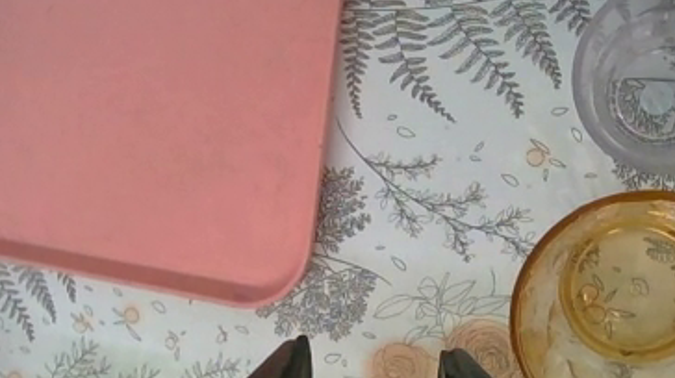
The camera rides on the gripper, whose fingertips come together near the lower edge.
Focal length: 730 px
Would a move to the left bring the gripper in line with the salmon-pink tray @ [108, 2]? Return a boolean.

True

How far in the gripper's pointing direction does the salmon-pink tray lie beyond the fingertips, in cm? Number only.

25.0

